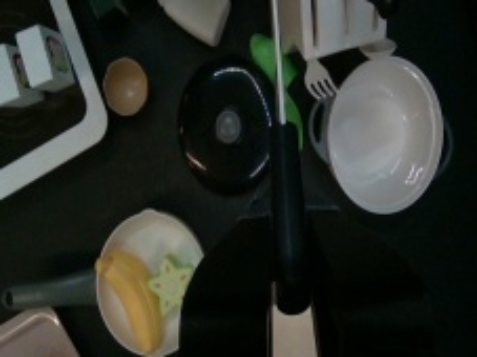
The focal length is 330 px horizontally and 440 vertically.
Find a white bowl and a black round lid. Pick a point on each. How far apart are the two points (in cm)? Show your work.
White bowl: at (385, 120), depth ≈ 36.5 cm
Black round lid: at (227, 106), depth ≈ 34.9 cm
Gap across the image ≈ 17.3 cm
Depth gap = 36.5 − 34.9 = 1.6 cm
Distance = √(gap across the image² + depth gap²) = √(17.3² + 1.6²) = 17.4 cm
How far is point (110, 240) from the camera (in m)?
0.33
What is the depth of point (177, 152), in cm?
35.5
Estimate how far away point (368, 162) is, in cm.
36.7
